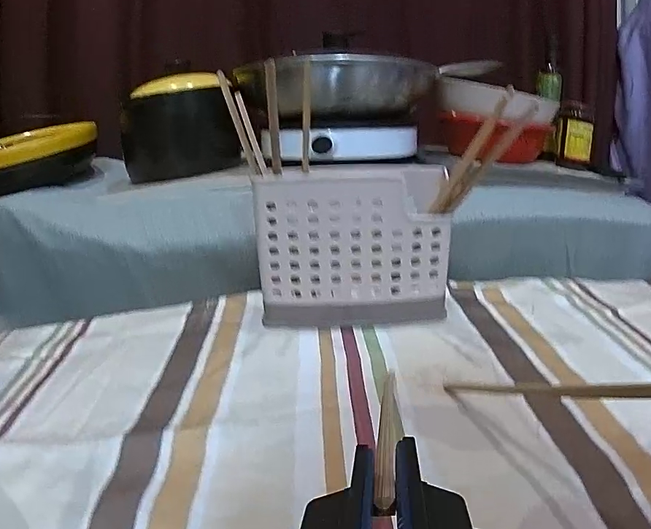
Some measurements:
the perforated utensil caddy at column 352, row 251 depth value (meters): 0.410
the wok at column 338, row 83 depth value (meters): 0.577
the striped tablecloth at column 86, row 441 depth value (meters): 0.271
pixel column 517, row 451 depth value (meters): 0.244
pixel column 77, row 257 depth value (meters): 0.559
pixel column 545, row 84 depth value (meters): 0.742
